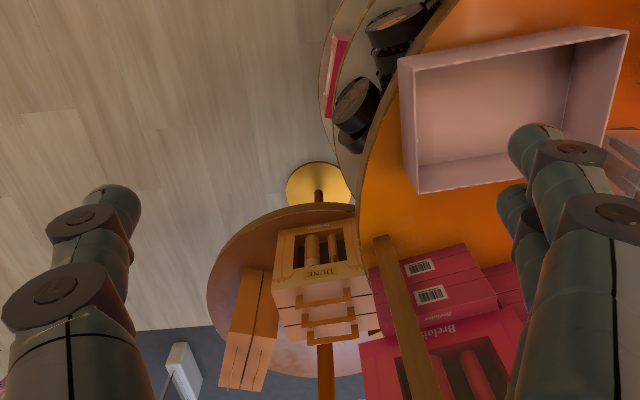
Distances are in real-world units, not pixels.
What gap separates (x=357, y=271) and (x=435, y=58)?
0.443 m

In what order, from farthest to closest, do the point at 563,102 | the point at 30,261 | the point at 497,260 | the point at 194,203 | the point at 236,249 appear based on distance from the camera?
the point at 30,261, the point at 194,203, the point at 236,249, the point at 497,260, the point at 563,102

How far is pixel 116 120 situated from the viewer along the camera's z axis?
1.433 m

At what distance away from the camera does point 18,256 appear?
176.6 cm

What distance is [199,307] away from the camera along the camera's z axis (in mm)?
1972

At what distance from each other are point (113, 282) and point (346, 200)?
60.88 inches

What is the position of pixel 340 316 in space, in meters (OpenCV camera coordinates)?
(0.043, 0.244, 0.739)

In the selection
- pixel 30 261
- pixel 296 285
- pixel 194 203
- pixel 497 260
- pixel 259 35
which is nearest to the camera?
pixel 497 260

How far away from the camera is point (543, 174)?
0.093 metres

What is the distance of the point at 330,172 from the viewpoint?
1.551 m

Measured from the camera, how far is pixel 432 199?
1.610 ft

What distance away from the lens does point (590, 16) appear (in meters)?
0.380

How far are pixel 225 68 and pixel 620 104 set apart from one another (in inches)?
48.33

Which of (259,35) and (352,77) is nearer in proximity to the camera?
(352,77)

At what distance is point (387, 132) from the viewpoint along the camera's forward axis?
44.0 cm

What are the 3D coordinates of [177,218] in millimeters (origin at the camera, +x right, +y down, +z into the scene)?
(-676, 88, 1675)

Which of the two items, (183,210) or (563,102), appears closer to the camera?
(563,102)

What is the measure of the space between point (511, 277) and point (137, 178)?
152.4 cm

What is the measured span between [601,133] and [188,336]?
7.226ft

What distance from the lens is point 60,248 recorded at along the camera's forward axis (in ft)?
0.315

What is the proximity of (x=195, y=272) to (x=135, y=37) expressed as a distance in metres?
1.120

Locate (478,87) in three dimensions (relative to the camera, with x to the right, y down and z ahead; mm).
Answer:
(185, -131, 412)

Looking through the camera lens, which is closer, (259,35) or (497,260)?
(497,260)
